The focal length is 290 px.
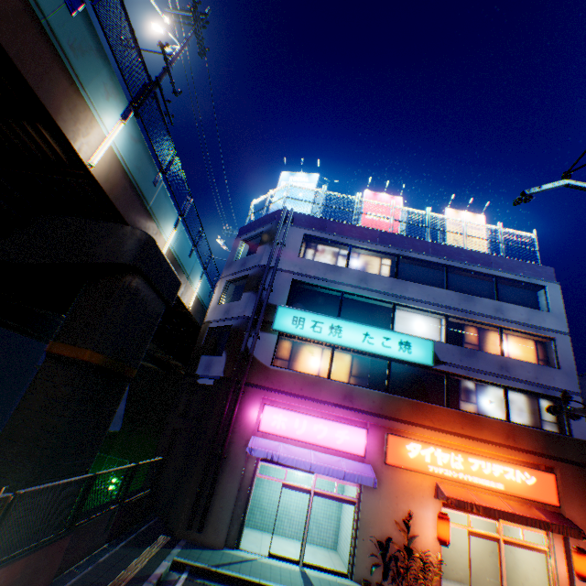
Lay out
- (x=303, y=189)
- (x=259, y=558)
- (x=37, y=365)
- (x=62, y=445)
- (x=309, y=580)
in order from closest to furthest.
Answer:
(x=62, y=445), (x=309, y=580), (x=259, y=558), (x=303, y=189), (x=37, y=365)

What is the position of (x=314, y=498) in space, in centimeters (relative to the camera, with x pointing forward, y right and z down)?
(1416, 104, 994)

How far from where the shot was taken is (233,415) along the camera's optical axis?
12.1m

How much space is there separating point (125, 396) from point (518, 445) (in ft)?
134

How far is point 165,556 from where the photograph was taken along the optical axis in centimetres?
909

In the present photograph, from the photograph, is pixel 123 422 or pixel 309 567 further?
pixel 123 422

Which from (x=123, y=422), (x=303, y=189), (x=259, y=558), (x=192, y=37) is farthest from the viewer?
(x=123, y=422)

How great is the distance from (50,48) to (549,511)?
21.6 meters

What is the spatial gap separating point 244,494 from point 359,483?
4.66m

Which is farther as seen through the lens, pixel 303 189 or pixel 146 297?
pixel 303 189

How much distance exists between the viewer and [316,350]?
14.5 m

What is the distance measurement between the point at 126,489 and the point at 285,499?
7.86 m

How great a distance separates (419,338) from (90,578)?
14.1 metres

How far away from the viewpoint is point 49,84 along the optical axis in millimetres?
6430

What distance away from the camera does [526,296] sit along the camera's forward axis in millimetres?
16516

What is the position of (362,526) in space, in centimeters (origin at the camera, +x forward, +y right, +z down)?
(1129, 266, 901)

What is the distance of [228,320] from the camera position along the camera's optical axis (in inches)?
596

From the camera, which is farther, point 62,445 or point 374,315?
point 374,315

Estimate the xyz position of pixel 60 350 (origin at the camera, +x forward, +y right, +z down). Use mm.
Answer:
(8727, -6913, 1704)

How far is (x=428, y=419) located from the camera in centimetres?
1281

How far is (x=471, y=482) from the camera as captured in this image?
12.0 metres

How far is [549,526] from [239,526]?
11595 mm

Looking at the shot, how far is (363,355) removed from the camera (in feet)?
47.6
